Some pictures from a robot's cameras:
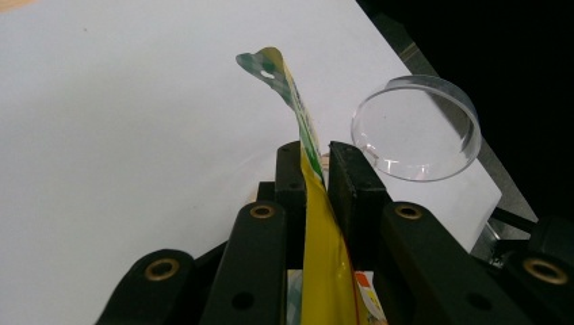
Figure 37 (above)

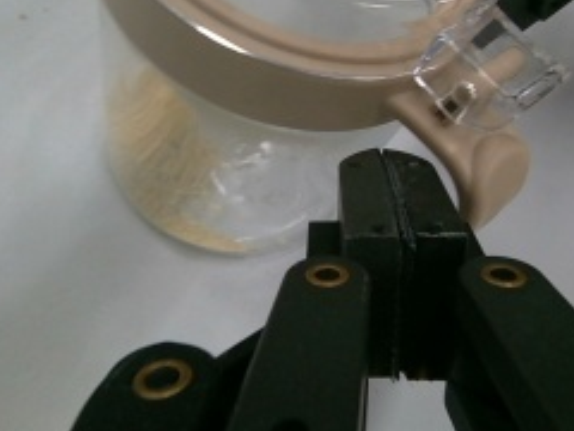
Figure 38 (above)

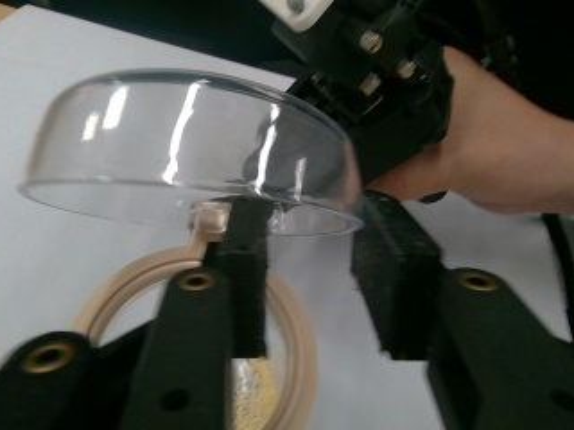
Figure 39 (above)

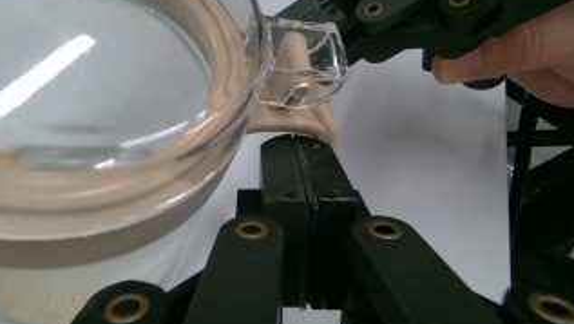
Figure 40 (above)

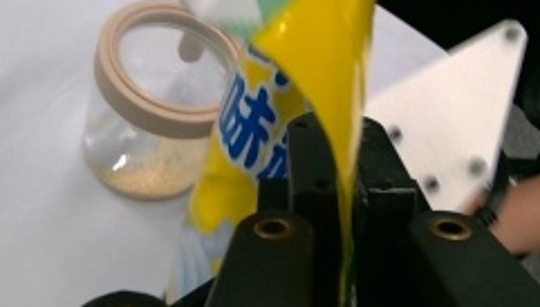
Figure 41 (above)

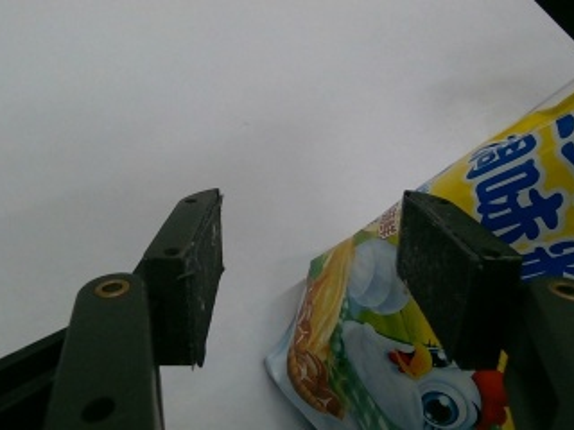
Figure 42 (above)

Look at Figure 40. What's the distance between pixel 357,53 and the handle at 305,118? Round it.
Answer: Straight line: 3 cm.
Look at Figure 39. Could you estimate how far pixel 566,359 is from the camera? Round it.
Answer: Roughly 6 cm.
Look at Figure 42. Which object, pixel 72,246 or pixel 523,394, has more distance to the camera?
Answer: Pixel 72,246 is the more distant one.
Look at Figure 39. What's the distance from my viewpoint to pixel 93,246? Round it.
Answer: Roughly 23 cm from the viewpoint.
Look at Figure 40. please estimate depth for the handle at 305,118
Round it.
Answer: It's 11 cm away.
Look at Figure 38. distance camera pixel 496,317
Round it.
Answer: Estimated at 6 cm.
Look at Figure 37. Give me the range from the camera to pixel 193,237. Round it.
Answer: Estimated at 26 cm.
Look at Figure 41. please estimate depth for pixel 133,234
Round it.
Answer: Around 29 cm.
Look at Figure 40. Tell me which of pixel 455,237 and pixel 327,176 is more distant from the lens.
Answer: Probably pixel 455,237.
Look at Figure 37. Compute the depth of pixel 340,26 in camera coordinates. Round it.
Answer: Somewhere near 39 cm.
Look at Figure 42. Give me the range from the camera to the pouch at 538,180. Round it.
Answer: It's about 11 cm away.
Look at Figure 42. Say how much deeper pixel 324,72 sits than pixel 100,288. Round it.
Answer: By about 23 cm.
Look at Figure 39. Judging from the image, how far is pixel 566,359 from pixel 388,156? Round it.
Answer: Just about 12 cm.
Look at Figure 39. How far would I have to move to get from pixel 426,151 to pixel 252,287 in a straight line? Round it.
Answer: Just about 12 cm.
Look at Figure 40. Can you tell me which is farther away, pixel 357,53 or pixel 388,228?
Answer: My answer is pixel 357,53.
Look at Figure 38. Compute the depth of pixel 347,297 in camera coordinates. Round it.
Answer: The depth is 7 cm.
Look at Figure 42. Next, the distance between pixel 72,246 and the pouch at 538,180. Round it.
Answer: 18 cm or so.
